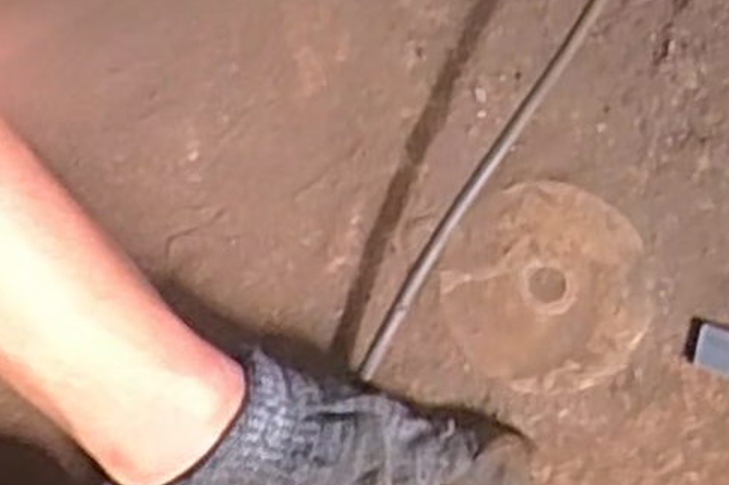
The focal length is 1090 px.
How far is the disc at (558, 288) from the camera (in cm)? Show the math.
Edge pixels: (438, 288), (652, 288)
Actual size ≈ 9.2 cm
Size in the image = 652 − 438 = 214 px
Depth = focal length × actual size ÷ size in the image = 1090 × 9.2 ÷ 214 = 46.9 cm
